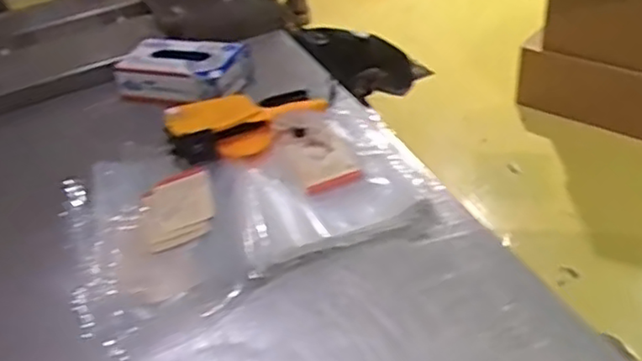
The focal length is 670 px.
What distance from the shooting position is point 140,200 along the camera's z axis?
1.039 metres

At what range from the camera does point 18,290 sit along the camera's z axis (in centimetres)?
93.3

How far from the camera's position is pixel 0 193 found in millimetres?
1090

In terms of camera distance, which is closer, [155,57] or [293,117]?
[293,117]

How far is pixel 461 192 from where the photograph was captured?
2.258 metres

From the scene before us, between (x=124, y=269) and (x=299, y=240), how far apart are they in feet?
0.814

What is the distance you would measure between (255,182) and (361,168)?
16.8 centimetres

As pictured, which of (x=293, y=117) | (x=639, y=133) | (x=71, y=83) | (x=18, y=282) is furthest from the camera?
(x=639, y=133)

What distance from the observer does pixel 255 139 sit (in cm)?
110.5

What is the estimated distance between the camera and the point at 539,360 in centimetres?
76.2

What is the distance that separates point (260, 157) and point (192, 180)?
0.116 metres

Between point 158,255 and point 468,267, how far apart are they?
1.406 feet

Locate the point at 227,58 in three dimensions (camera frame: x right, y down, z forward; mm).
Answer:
(-176, -230, 1254)

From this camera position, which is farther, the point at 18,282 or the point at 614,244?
the point at 614,244

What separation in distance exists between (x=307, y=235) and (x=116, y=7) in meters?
0.934

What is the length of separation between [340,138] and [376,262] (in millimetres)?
276

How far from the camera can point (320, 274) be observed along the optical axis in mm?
875

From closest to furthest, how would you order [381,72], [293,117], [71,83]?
[293,117] → [71,83] → [381,72]

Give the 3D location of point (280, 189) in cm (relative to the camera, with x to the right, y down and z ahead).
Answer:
(-6.2, 1.3, 101.0)

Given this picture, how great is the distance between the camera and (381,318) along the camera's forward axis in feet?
2.725

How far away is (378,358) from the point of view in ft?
2.596

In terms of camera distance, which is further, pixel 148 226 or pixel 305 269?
pixel 148 226

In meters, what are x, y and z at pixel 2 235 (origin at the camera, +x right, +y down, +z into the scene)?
(-0.477, 0.083, 1.001)
